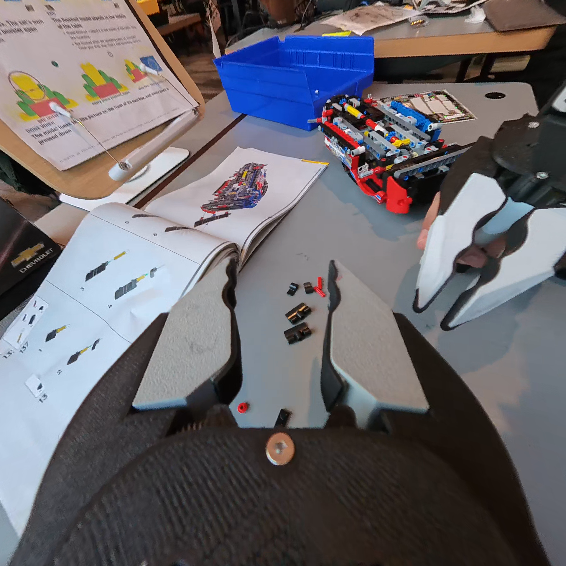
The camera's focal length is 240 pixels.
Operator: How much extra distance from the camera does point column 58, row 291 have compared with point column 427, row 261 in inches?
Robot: Around 4.6 inches.
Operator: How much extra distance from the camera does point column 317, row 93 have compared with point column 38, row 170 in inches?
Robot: Around 12.9 inches.
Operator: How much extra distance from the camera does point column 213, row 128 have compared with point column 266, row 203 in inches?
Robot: Around 8.4 inches.
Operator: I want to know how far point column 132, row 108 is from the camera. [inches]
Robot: Around 14.3 inches.
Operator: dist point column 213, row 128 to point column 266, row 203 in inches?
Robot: Around 14.0 inches.
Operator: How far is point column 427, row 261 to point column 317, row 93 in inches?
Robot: Around 25.7 inches.
